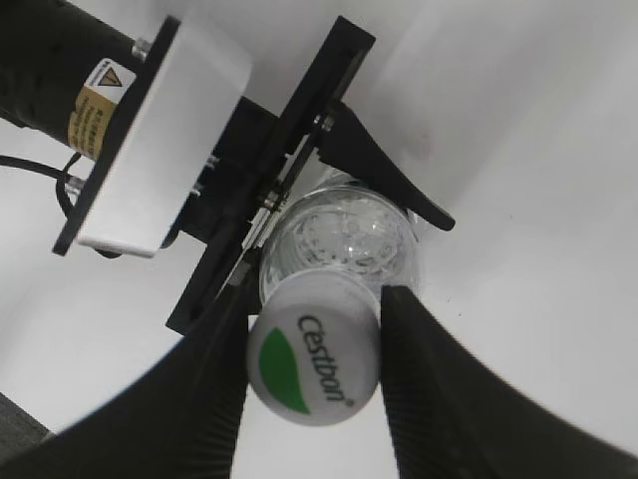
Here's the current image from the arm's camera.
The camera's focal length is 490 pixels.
how far is it pixel column 315, row 171 to the white cap at column 314, row 361
Measure in cm. Number only.
12.5
Looking at this photo, what's the depth of the white cap at column 314, row 361 (cm)? Number only.
7.4
Where along the depth axis is pixel column 567, row 278, counting from the camera (cm)? Number only.
17.7
distance pixel column 567, row 278 and pixel column 180, row 308
Measure in cm. Number only.
13.5
how far apart pixel column 362, row 101 and pixel column 431, row 177
Measure in cm. Number only.
3.9
What is the distance between the camera and pixel column 431, row 177 (cm)? Number only.
18.3
